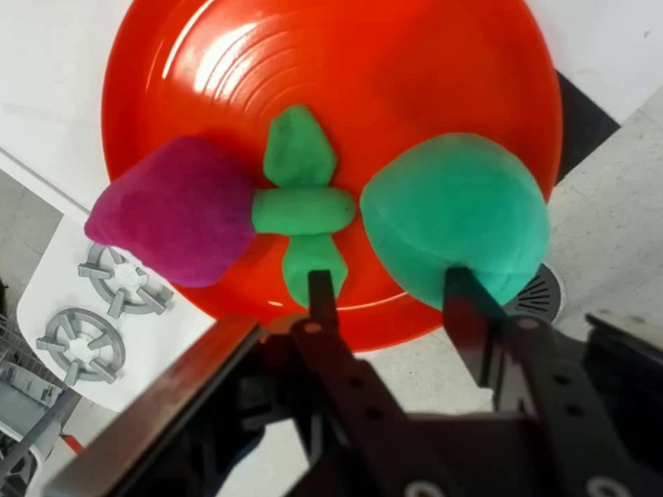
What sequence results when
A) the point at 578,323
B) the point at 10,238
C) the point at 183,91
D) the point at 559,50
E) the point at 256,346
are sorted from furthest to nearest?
the point at 10,238 > the point at 578,323 > the point at 183,91 > the point at 559,50 > the point at 256,346

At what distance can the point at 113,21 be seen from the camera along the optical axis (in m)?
0.214

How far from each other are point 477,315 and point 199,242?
10.9 cm

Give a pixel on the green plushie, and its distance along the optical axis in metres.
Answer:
(458, 200), 0.165 metres

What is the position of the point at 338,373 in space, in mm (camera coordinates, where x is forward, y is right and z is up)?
(101, 1, -25)

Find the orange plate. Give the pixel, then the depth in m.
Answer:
(375, 70), 0.202 m

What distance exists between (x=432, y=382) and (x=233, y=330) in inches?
47.65

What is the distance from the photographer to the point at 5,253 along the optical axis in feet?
4.176

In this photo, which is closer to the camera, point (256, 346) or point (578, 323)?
point (256, 346)

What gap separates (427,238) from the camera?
0.167m

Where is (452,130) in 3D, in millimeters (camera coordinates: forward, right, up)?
(207, 48, 48)

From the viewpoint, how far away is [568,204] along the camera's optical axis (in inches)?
40.79

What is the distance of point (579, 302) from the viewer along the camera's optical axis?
1121 mm

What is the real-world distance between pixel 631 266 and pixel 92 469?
1183mm

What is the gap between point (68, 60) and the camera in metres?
0.223

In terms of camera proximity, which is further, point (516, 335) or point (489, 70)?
point (489, 70)

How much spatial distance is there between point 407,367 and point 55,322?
2.632 feet

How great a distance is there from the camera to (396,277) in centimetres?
18.8

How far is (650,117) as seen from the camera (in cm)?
94.7
